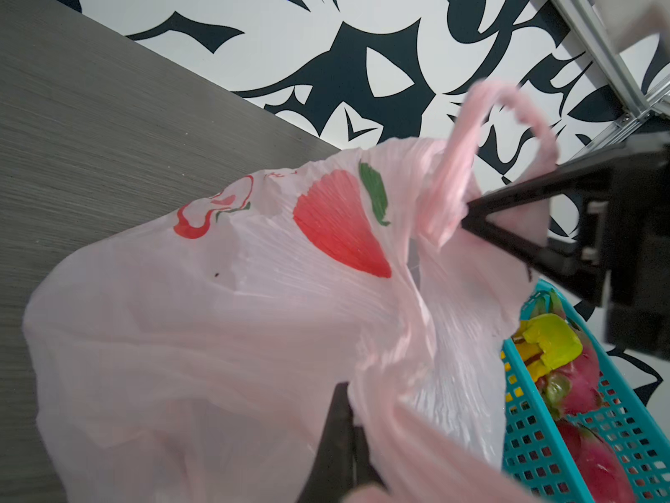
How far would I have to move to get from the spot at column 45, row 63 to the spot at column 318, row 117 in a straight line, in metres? ~0.379 m
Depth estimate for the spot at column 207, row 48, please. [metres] ~0.455 m
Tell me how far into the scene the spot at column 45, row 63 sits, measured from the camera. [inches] ~11.9 in
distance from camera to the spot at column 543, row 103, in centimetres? ~61.1 cm
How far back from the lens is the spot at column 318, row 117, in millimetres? ~560 mm
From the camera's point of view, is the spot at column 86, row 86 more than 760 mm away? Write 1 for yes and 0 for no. 0
